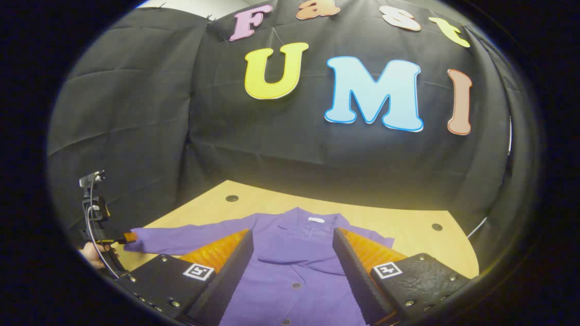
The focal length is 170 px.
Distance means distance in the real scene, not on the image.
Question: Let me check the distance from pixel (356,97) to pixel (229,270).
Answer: around 0.594 metres

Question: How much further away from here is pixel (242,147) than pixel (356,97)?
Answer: around 0.229 metres

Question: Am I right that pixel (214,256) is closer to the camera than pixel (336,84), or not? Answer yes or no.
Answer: yes

